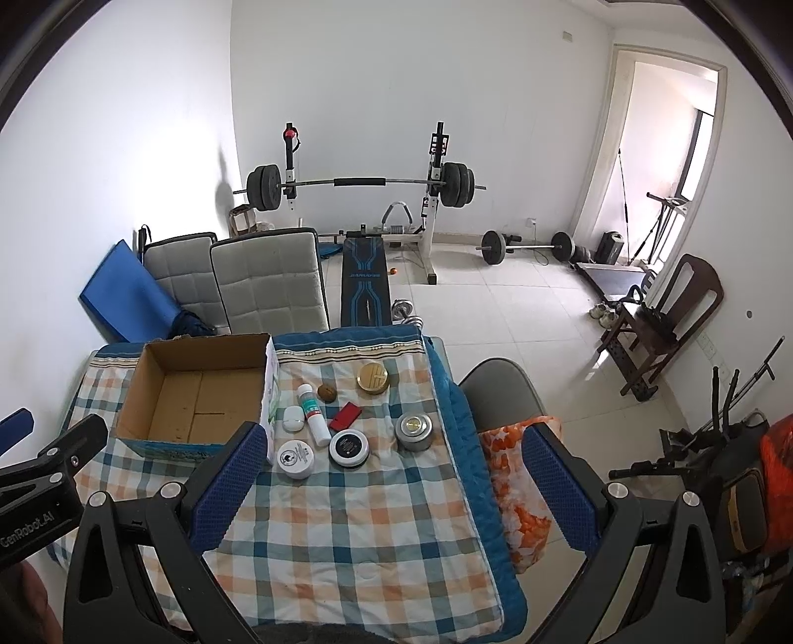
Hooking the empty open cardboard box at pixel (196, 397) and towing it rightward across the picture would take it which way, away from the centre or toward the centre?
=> toward the centre
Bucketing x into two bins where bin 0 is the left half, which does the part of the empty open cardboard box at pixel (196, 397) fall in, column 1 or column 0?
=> column 0
